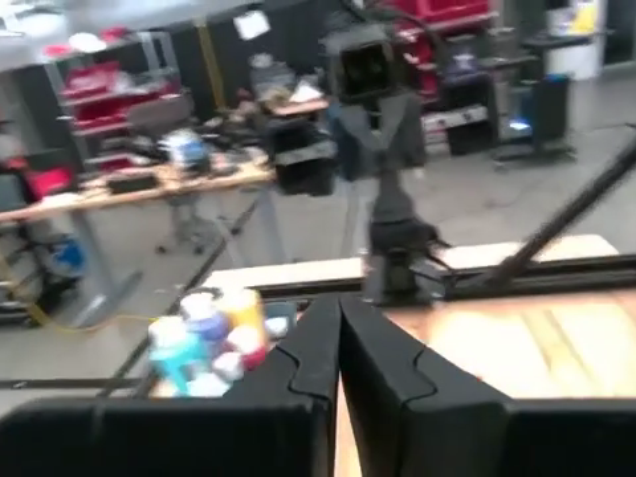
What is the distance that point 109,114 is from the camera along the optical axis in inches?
179.75

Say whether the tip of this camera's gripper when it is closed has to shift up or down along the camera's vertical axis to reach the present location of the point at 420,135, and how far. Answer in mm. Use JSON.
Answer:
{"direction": "up", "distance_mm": 100}

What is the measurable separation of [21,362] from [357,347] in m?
2.848

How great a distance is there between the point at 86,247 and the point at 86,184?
51.4 cm

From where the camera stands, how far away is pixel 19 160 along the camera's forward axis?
2369 millimetres

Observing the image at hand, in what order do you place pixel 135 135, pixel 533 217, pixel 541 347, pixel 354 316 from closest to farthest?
1. pixel 354 316
2. pixel 541 347
3. pixel 135 135
4. pixel 533 217

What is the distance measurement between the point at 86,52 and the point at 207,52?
4.277 ft

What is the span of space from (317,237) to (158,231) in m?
1.650

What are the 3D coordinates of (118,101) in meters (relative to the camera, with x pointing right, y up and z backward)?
(-2.143, 1.472, -4.505)

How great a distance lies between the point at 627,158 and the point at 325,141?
1.476 feet

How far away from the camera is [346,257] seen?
9.323 ft

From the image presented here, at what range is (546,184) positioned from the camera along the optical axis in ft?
11.116

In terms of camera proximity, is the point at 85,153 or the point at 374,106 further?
the point at 85,153

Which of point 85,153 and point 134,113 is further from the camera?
point 85,153

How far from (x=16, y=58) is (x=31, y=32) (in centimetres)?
33.1

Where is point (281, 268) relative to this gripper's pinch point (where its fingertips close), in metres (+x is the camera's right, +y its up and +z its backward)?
(-0.082, -0.042, -0.774)

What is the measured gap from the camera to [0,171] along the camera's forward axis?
7.225 feet

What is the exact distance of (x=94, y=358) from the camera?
2.232m

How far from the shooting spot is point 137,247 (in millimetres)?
3609

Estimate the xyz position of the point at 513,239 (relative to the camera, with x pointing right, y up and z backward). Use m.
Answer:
(1.207, -0.005, -2.697)

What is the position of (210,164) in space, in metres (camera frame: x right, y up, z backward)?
(-0.559, 0.379, -2.194)

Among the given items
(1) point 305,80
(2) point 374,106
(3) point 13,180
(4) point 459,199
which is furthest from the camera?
(1) point 305,80

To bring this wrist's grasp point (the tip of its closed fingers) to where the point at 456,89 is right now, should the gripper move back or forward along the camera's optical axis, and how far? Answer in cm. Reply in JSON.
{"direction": "forward", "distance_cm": 23.5}

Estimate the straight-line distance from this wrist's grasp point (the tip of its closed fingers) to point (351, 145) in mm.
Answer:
246

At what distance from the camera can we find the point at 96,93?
4488mm

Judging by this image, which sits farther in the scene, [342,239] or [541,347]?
[342,239]

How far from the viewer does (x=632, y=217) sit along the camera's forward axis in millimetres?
2647
